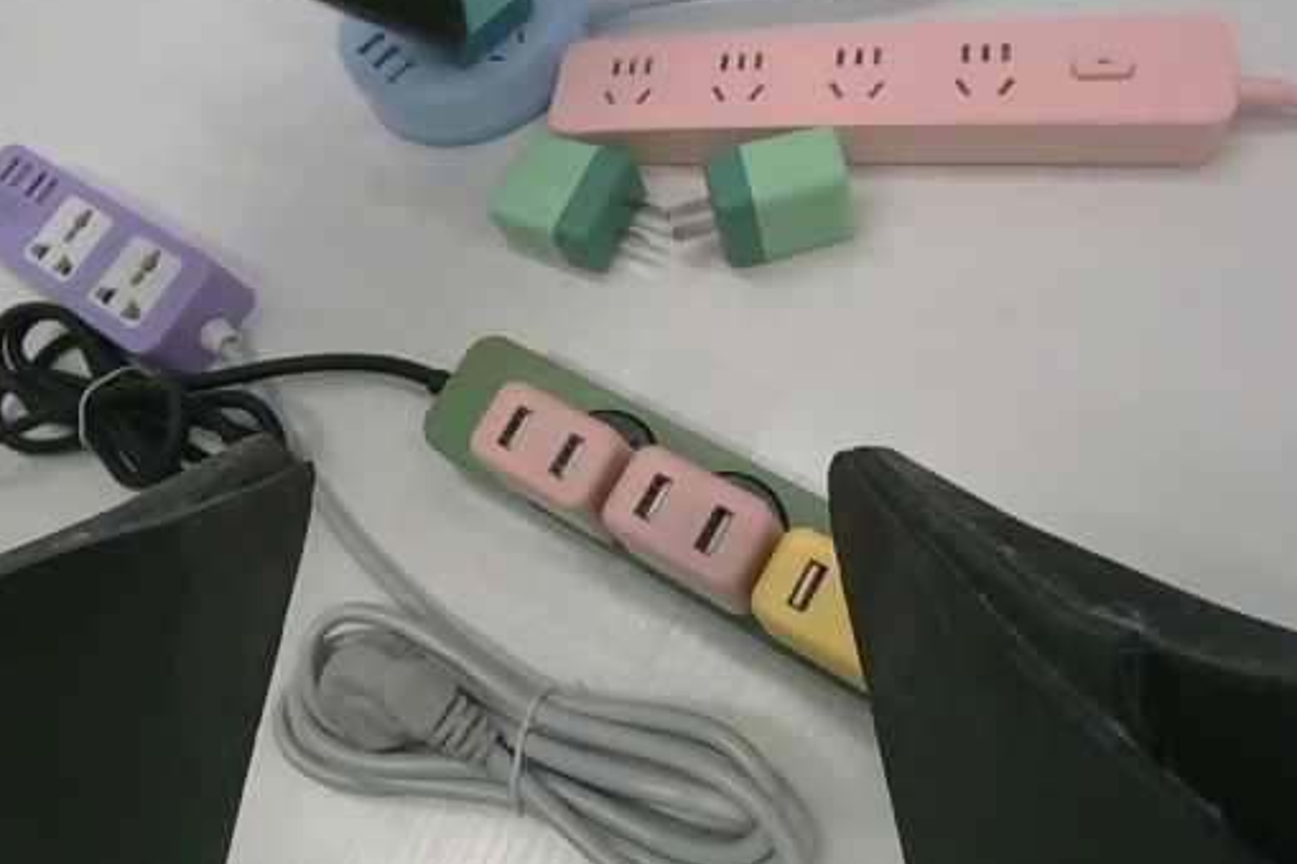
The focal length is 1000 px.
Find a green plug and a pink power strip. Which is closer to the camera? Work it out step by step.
Green plug: at (569, 197), depth ~ 36.3 cm
Pink power strip: at (1074, 93), depth ~ 32.2 cm
Comparison: 32.2 < 36.3
Closer to the camera: pink power strip
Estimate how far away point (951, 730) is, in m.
0.104
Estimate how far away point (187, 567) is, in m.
0.108
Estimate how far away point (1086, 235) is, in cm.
32.9
